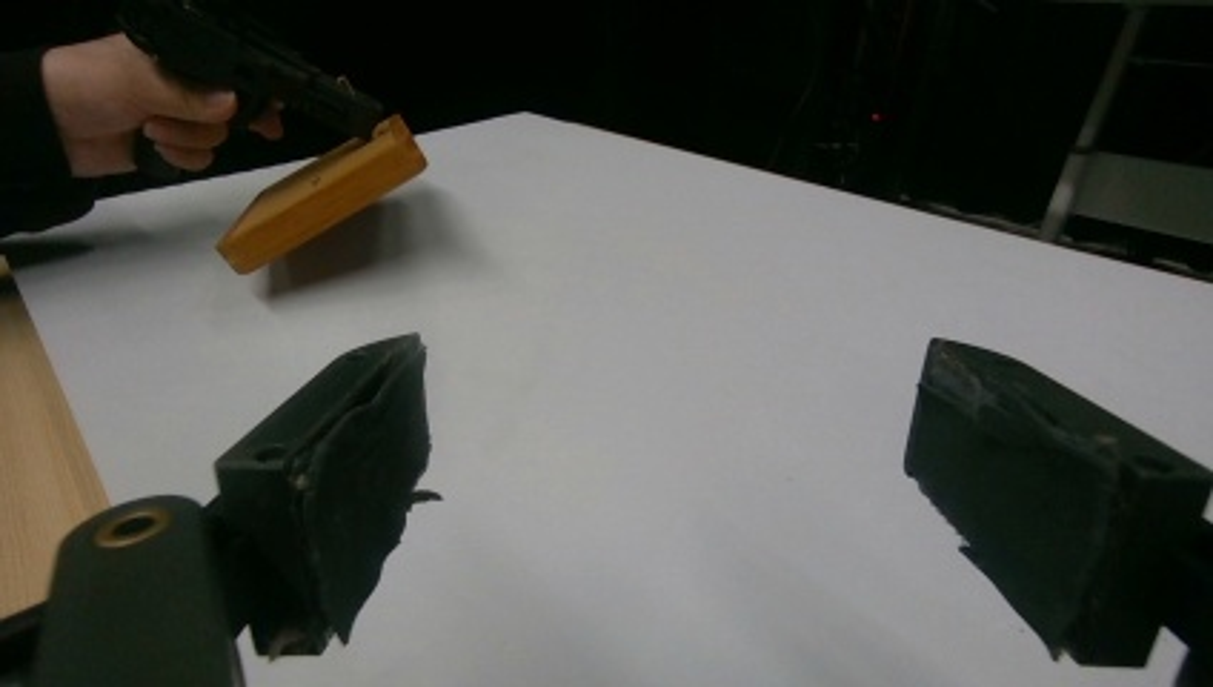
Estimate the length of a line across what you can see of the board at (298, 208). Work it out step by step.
Physical size ≈ 12.2 cm
Endpoints: (223, 253), (412, 140)
Size in pixels = √((412 − 223)² + (253 − 140)²) = 220 px
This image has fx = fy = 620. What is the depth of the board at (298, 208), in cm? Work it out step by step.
Distance from the camera = focal length × physical size / size in pixels = 620 × 12.2 / 220 = 34.4 cm
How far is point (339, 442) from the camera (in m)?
0.068
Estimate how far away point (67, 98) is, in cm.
35.0
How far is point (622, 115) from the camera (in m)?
1.631
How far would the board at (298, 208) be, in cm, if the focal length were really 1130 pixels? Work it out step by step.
Distance from the camera = focal length × physical size / size in pixels = 1130 × 12.2 / 220 = 62.7 cm
